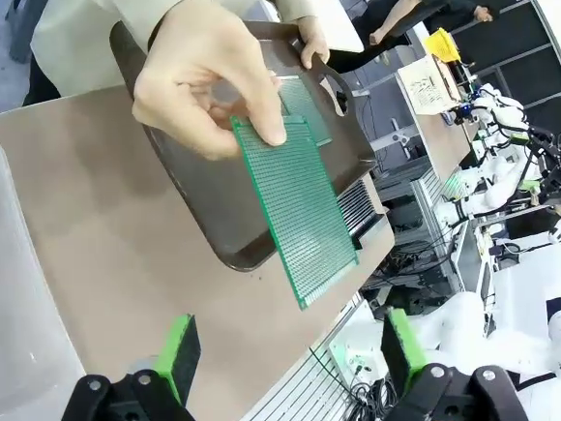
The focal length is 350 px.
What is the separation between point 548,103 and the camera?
4.259m

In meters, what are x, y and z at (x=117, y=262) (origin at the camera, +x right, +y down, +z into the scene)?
(-0.232, 0.074, 0.457)

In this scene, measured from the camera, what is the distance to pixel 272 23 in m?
0.507

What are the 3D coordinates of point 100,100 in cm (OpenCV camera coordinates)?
(-29.0, -17.6, 49.0)

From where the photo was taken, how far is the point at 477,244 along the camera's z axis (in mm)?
2233

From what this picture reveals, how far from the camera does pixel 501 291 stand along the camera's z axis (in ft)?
6.755

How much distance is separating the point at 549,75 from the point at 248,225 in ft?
19.869

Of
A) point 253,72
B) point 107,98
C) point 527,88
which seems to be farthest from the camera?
point 527,88

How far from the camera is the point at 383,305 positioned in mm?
2337

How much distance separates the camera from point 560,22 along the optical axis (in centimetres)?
347.9

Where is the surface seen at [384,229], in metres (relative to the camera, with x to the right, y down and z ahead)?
(0.317, 0.059, 1.033)

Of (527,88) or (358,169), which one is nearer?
(358,169)

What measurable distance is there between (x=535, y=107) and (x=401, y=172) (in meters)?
4.156

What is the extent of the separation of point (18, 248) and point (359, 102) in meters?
3.205

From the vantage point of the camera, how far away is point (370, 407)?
0.954 m

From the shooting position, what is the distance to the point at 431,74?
59.21 inches

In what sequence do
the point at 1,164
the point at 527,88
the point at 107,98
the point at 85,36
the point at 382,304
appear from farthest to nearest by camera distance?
the point at 527,88 → the point at 382,304 → the point at 107,98 → the point at 85,36 → the point at 1,164

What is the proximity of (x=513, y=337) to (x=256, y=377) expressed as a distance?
650 mm

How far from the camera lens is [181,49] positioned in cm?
20.2

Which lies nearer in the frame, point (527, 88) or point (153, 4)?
point (153, 4)

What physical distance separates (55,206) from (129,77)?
227mm

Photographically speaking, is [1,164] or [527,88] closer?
[1,164]

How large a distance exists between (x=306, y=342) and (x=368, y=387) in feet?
1.483
